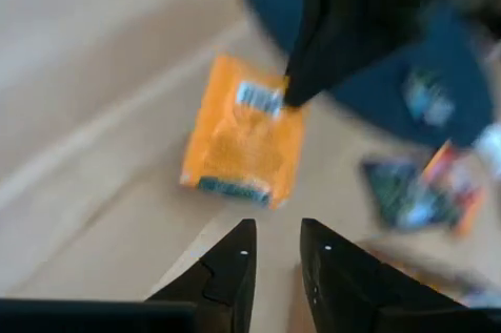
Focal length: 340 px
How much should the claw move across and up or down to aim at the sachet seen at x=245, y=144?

left by 0.6 cm, then up by 0.7 cm

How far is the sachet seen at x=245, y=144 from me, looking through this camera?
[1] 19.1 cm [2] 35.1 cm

[1]

